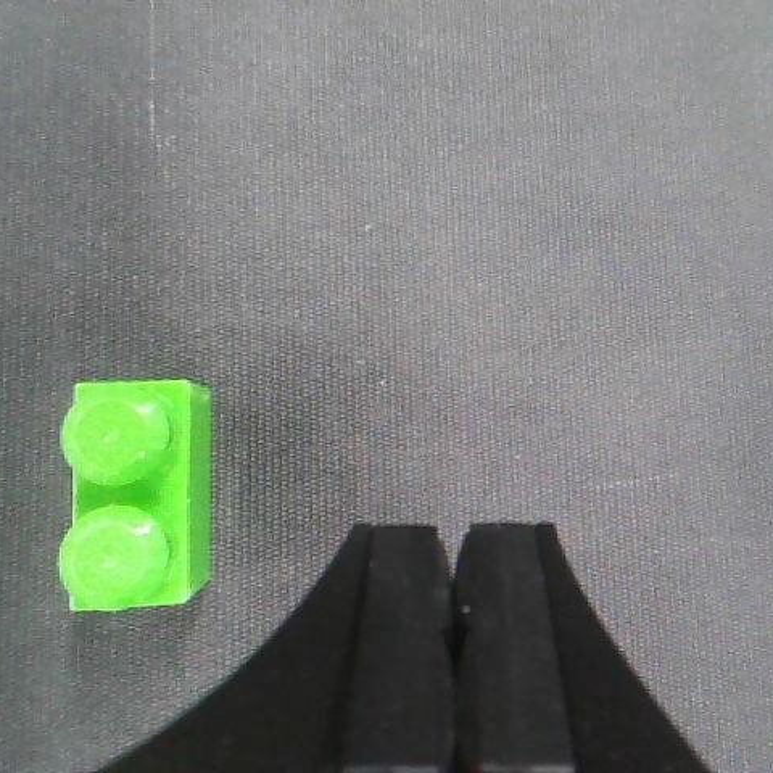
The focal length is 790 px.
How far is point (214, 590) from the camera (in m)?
0.248
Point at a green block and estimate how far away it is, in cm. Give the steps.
Pixel: (137, 435)
Opposite edges: (136, 382), (136, 606)
Apparent span = 606 - 382 = 224 px
Physical span: about 5.9 cm
Distance = focal length * physical span / apparent span = 790 * 5.9 / 224 = 20.8 cm
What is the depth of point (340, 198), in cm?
26.7
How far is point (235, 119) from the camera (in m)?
0.267
